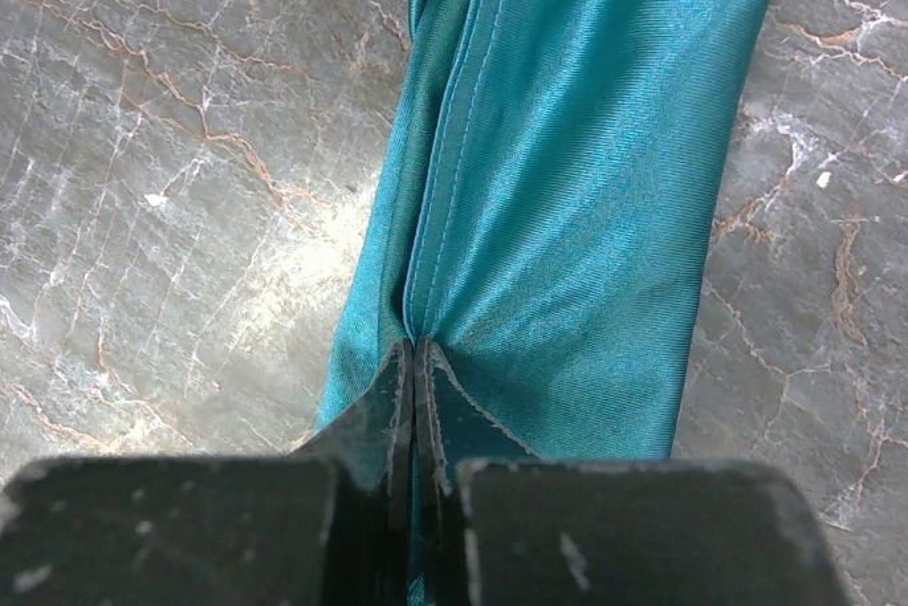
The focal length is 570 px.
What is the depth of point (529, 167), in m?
0.145
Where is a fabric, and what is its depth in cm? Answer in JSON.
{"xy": [532, 255], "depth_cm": 14.6}
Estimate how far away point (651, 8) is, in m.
0.138
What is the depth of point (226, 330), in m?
0.169
